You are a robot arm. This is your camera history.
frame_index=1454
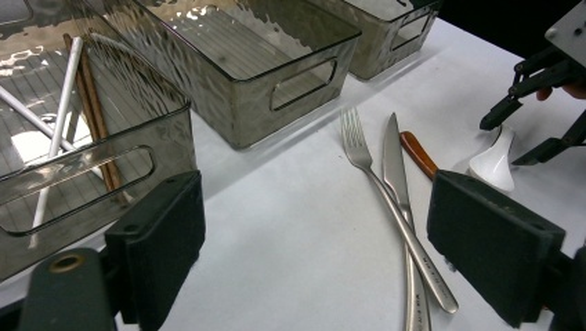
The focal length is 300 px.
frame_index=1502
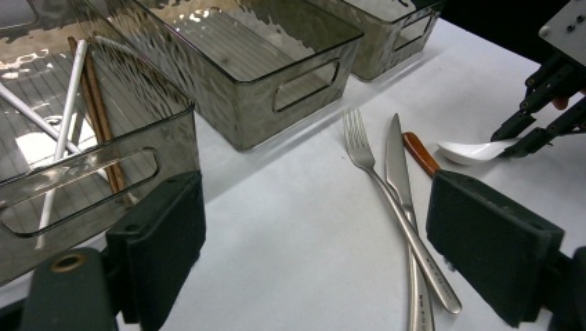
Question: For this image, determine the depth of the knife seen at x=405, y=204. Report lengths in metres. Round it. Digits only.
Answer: 0.26

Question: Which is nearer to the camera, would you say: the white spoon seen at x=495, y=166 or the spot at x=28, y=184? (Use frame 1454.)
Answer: spot at x=28, y=184

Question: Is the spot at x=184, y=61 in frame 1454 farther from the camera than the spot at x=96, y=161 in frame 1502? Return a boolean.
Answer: true

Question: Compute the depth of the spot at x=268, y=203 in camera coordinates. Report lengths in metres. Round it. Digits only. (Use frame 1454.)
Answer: 0.24

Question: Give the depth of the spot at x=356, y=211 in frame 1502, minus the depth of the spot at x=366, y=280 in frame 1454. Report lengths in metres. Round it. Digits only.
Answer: 0.04

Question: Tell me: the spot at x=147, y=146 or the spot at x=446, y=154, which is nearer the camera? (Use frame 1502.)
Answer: spot at x=147, y=146

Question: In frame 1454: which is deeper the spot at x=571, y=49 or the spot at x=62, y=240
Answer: spot at x=571, y=49

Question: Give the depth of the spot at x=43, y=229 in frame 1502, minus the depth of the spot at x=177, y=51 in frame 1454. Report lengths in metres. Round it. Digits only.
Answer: -0.08

